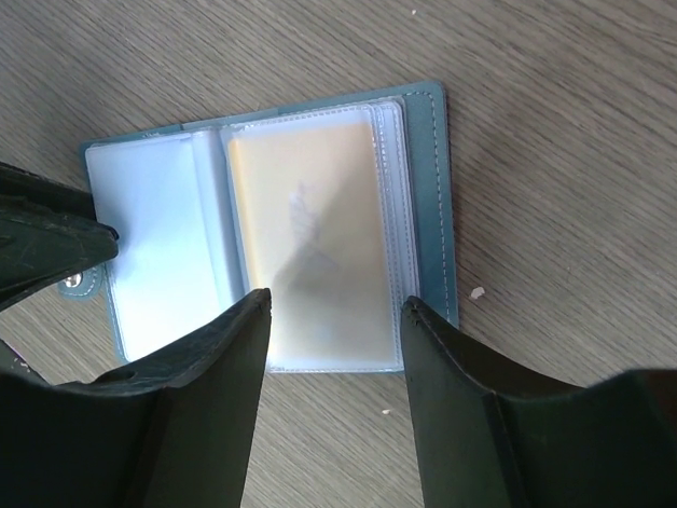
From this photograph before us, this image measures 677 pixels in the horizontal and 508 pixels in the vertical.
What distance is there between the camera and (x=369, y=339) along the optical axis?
6.22 inches

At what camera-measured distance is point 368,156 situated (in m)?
0.142

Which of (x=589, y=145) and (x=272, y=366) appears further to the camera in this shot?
(x=272, y=366)

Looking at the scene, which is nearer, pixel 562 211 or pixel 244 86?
pixel 562 211

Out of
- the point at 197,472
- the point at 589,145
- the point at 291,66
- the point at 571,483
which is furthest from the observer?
the point at 291,66

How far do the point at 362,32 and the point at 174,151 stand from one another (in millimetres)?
83

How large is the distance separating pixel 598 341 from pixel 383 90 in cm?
11.0

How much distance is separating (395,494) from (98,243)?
0.159m

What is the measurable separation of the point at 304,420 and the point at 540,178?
0.440ft

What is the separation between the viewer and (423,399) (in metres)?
0.106

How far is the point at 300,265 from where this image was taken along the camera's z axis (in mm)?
158

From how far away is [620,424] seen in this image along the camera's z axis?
0.037 metres

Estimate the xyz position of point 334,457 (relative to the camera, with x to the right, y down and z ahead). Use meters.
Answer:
(-0.002, 0.088, 0.182)

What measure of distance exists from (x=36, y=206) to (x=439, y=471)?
0.516ft

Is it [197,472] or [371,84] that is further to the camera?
[371,84]

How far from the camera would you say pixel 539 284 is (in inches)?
5.52

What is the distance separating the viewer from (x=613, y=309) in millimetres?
135

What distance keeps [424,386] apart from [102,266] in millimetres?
158

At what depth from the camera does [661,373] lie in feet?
0.114

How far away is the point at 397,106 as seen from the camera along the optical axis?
13.7 cm

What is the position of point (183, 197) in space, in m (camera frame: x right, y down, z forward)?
(-0.061, -0.022, 0.167)

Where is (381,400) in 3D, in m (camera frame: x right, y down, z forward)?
(0.017, 0.059, 0.169)

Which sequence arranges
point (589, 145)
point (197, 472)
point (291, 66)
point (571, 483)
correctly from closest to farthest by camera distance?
point (571, 483) → point (197, 472) → point (589, 145) → point (291, 66)
